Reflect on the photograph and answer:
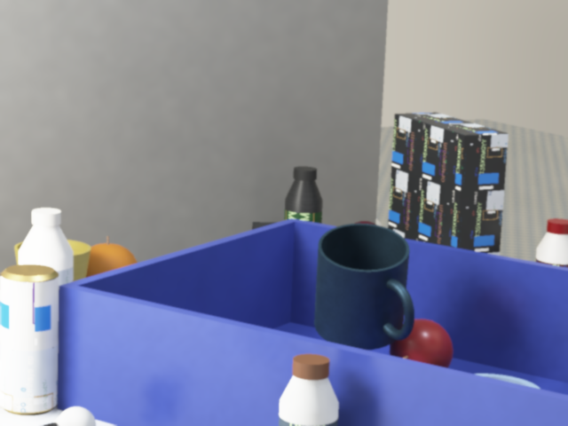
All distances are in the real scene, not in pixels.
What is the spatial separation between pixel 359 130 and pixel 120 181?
0.387 meters

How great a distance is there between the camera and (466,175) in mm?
1902

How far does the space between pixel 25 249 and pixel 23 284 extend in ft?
0.739

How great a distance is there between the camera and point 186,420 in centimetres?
144.2

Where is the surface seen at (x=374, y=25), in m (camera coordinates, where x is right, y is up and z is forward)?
(0.123, 0.256, 2.208)

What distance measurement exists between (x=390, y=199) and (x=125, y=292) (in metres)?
0.570

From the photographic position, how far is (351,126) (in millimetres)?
2218

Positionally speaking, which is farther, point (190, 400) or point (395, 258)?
point (395, 258)

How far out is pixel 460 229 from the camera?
6.279ft

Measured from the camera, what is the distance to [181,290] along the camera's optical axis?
1.648 meters

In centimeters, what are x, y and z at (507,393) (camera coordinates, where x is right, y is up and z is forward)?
(17.4, -14.1, 126.3)

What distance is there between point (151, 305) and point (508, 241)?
399.6cm

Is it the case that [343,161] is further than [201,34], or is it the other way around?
[343,161]

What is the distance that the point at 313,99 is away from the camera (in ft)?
7.116

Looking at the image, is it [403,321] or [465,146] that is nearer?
[403,321]

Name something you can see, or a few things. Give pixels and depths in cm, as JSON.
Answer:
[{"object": "can", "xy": [28, 339], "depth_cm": 148.4}, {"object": "box", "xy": [447, 182], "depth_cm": 192.7}]

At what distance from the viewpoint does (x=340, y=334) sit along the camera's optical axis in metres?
1.592

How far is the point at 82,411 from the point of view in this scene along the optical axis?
142.3 centimetres
